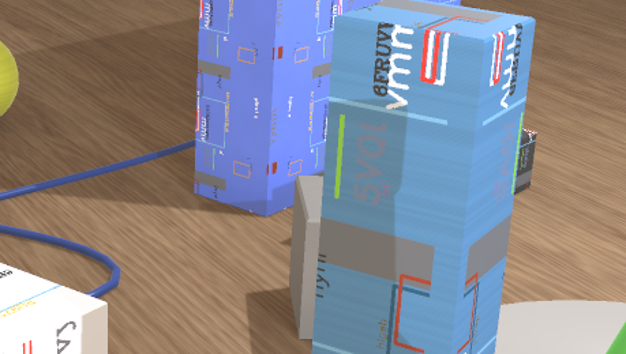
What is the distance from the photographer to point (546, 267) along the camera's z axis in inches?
27.07

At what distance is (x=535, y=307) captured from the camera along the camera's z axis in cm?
59.1

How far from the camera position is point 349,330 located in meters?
0.357

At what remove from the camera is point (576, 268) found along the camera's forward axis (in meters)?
0.688

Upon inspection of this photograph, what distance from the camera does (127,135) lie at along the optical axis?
867 millimetres

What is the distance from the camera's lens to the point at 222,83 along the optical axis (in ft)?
2.391

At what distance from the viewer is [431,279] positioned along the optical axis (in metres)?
0.339
